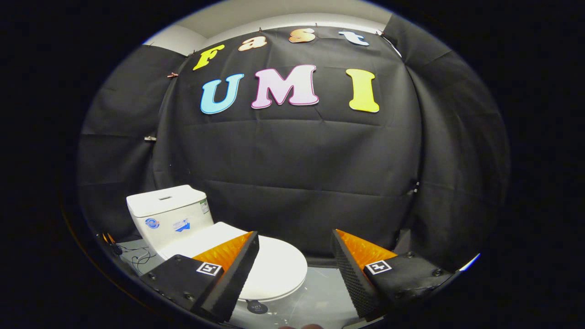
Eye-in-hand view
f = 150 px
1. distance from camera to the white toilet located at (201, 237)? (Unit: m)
0.391 meters, roughly.
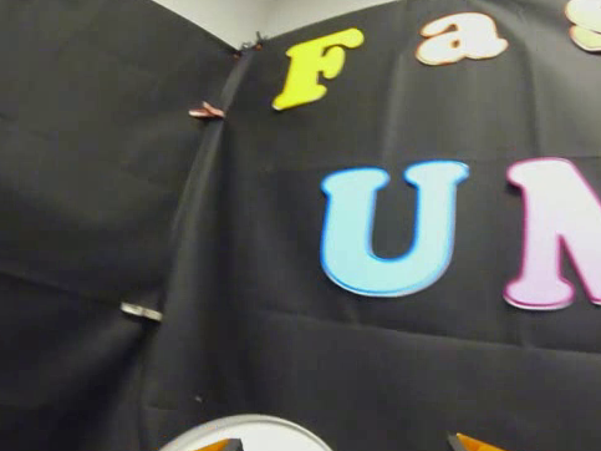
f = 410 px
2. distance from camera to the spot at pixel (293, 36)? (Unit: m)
1.413 meters, roughly.
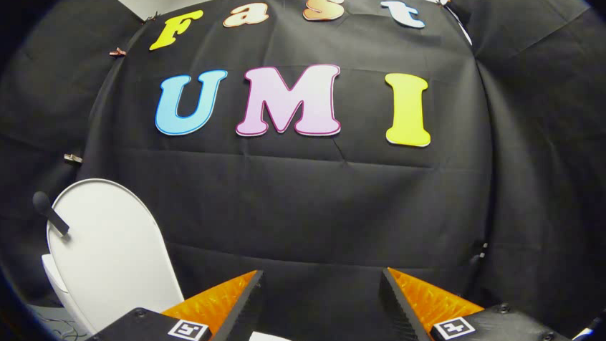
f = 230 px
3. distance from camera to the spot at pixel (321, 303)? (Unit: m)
0.615 meters, roughly.
